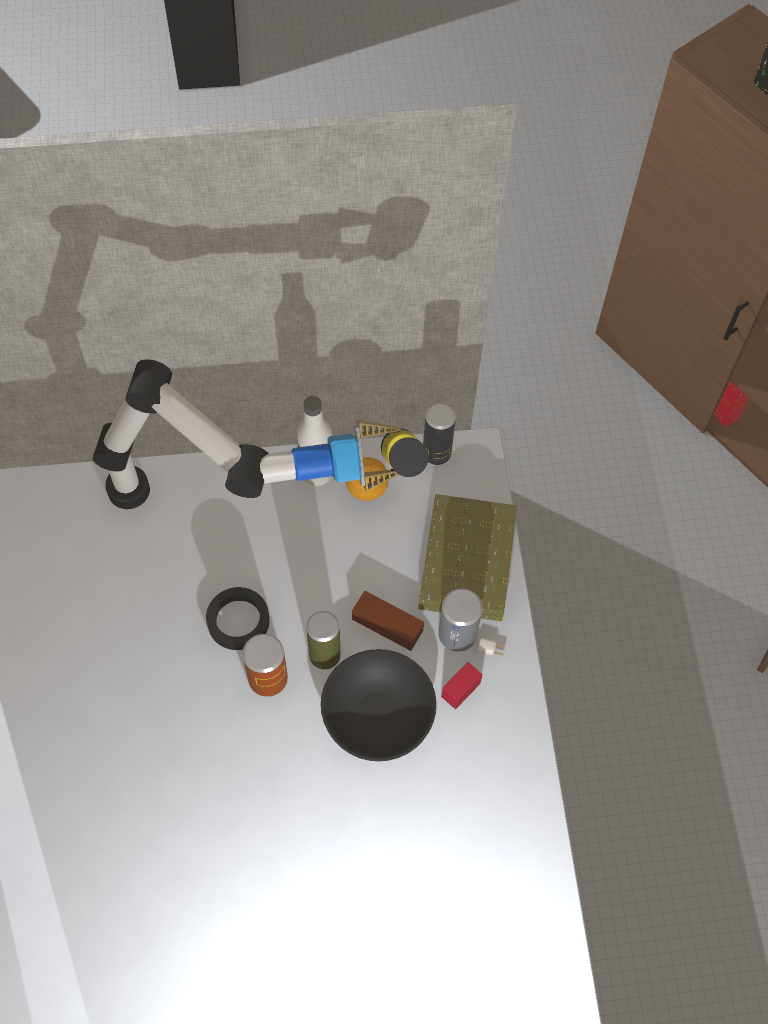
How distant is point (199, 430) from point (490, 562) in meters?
0.573

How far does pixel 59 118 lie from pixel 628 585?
2.003m

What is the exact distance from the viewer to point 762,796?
8.928ft

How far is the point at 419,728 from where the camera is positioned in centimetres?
210.7

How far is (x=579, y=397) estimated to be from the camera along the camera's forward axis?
3.168m

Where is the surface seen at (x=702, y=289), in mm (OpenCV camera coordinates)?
(685, -479, 2793)

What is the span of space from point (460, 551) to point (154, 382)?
0.611 m

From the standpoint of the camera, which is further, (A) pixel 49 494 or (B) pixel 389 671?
(A) pixel 49 494

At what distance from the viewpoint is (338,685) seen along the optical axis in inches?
83.95

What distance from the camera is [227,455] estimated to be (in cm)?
195.4

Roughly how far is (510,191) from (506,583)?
1594 millimetres

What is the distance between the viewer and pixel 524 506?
3.028 meters

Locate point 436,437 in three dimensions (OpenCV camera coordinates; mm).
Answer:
(92, -130, 2268)

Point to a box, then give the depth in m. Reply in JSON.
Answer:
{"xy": [468, 553], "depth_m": 2.233}

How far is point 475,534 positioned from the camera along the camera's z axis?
2.250 metres

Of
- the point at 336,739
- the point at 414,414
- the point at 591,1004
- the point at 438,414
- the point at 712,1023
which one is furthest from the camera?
the point at 414,414

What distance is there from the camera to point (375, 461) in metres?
2.285

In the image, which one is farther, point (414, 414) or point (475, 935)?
point (414, 414)
